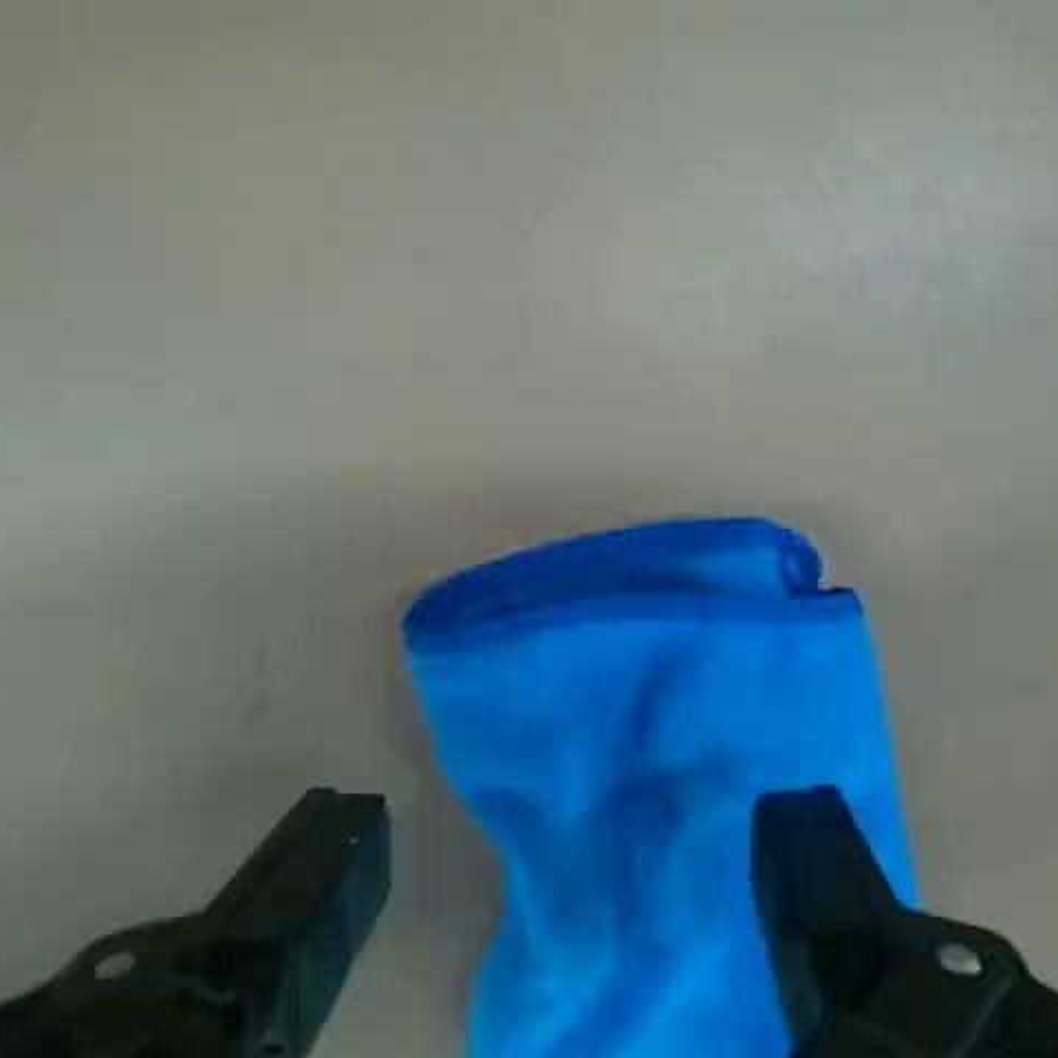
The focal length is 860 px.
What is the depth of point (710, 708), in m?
0.179
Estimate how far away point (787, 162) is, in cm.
19.8
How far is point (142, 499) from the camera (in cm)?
19.9
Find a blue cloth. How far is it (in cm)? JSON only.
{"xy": [627, 682], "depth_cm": 17.8}
